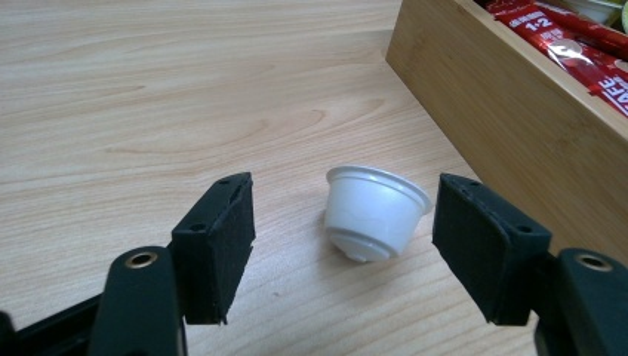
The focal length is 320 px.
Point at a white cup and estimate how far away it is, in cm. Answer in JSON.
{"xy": [378, 203], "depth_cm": 14.3}
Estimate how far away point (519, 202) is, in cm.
18.5
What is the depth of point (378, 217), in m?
0.142
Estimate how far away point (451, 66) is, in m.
0.213
